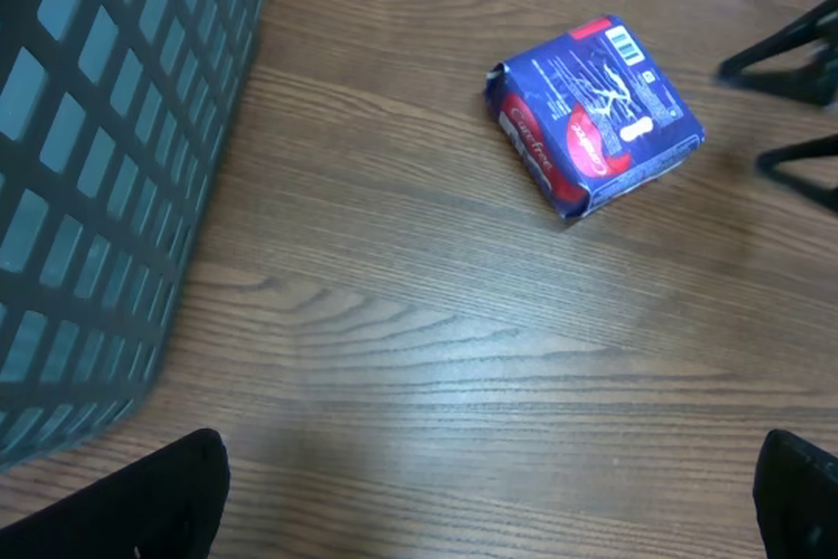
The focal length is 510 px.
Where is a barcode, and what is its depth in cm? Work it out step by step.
Pixel: (616, 33)
Opposite edges: (613, 28), (637, 62)
Size in pixels = sqrt((637 - 613)^2 + (62 - 28)^2) = 42 px
Real size: about 3.3 cm
Distance = focal length * real size / size in pixels = 510 * 3.3 / 42 = 40.1 cm
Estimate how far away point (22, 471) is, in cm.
30.2
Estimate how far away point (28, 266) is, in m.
0.175
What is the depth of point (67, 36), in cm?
17.0
